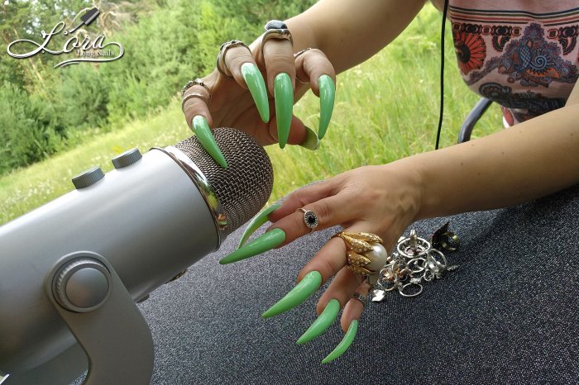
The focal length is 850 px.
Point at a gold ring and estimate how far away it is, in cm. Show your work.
Position in the image: (364, 252)
Edges: (340, 231), (380, 268)
Size in the image = sqrt((380 - 340)^2 + (268 - 231)^2) = 54 px
True size: about 3.3 cm
Distance from the camera = focal length * true size / size in the image = 850 * 3.3 / 54 = 51.9 cm
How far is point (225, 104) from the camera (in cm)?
63.3
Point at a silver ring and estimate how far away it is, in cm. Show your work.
Position in the image: (222, 54)
Edges: (218, 70), (236, 40)
Size in the image = sqrt((236 - 218)^2 + (70 - 40)^2) = 35 px
True size: about 2.4 cm
Distance from the camera = focal length * true size / size in the image = 850 * 2.4 / 35 = 58.3 cm
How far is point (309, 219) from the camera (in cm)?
51.4
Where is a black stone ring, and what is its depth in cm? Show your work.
Position in the image: (275, 32)
Edges: (261, 37), (288, 29)
Size in the image = sqrt((288 - 261)^2 + (37 - 29)^2) = 28 px
True size: about 1.8 cm
Distance from the camera = focal length * true size / size in the image = 850 * 1.8 / 28 = 54.6 cm
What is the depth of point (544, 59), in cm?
69.7
